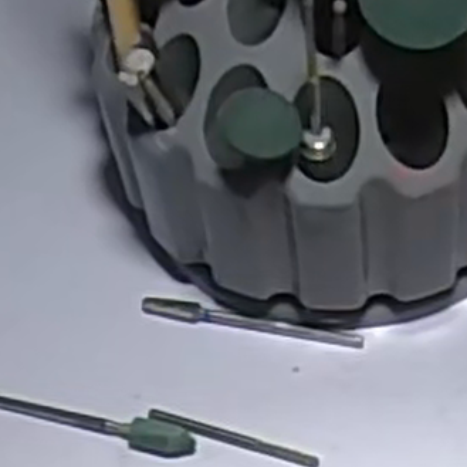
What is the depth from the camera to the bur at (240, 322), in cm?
24.9
